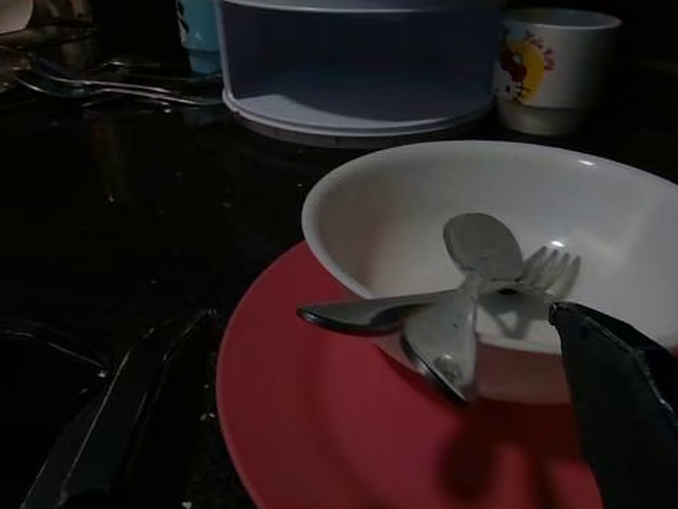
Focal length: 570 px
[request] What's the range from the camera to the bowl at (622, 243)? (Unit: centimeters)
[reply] 23.2
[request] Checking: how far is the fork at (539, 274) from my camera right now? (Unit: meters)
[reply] 0.240
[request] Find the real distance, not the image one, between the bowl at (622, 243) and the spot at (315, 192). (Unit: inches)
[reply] 5.0
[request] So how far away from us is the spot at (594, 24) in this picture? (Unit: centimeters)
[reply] 42.8
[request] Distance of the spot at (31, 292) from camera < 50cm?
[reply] Yes
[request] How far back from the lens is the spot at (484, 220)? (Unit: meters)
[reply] 0.244
